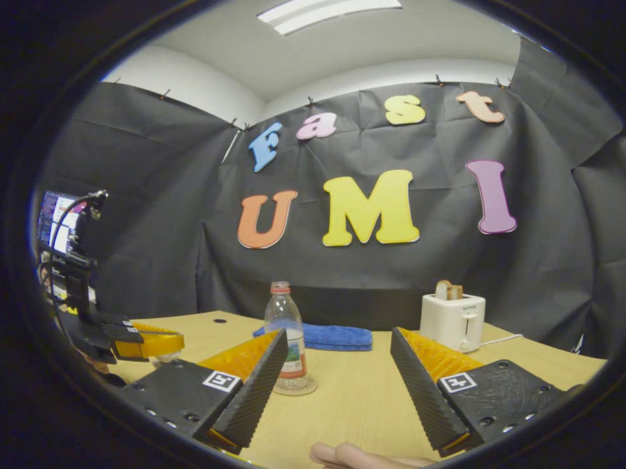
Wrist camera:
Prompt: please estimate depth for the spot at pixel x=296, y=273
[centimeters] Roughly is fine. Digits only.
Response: 85

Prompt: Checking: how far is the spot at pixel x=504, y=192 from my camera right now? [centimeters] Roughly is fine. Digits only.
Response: 47

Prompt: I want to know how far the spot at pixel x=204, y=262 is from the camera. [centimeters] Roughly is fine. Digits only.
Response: 119

